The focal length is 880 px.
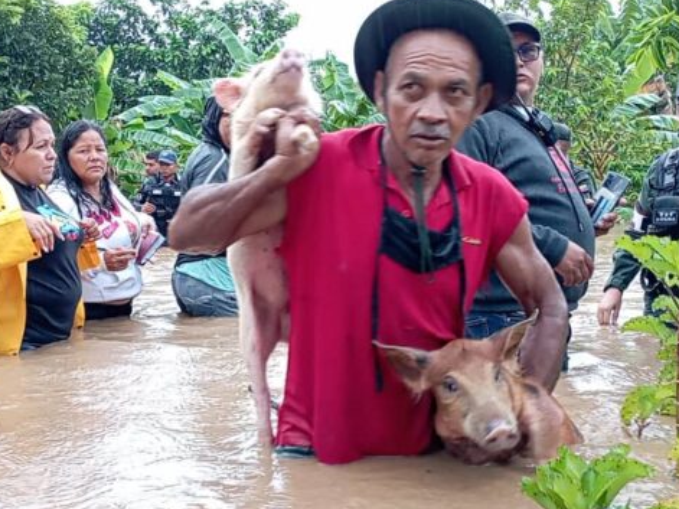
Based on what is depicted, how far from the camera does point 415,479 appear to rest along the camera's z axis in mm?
2532

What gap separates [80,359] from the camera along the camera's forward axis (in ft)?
16.6

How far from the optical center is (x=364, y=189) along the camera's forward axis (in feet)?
8.35

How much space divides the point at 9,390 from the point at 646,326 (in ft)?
9.48

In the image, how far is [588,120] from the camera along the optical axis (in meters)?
18.0

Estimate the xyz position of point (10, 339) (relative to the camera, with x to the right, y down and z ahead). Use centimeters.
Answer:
(-194, 50, 507)

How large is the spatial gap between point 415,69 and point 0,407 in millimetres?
2446

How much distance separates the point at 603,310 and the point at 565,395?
1680 mm

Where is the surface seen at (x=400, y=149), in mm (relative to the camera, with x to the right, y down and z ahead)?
(175, -306, 2558)

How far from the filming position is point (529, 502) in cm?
239

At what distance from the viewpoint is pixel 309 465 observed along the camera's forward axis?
2615mm

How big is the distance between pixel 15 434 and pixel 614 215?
3.48 metres

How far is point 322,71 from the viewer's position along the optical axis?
48.0 feet

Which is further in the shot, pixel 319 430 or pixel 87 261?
pixel 87 261

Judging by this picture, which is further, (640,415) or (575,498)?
(640,415)

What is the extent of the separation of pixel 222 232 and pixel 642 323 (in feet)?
5.37

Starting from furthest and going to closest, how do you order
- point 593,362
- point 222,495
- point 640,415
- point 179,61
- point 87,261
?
point 179,61 > point 87,261 > point 593,362 > point 640,415 > point 222,495

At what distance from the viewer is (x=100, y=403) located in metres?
3.87

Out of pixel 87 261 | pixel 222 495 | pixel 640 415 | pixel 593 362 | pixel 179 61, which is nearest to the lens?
pixel 222 495

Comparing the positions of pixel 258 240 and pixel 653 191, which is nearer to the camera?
pixel 258 240

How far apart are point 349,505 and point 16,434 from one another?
5.16ft

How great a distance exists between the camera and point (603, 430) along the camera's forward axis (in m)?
3.36

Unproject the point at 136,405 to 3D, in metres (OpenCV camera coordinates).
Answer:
(-0.89, 0.66, 3.79)
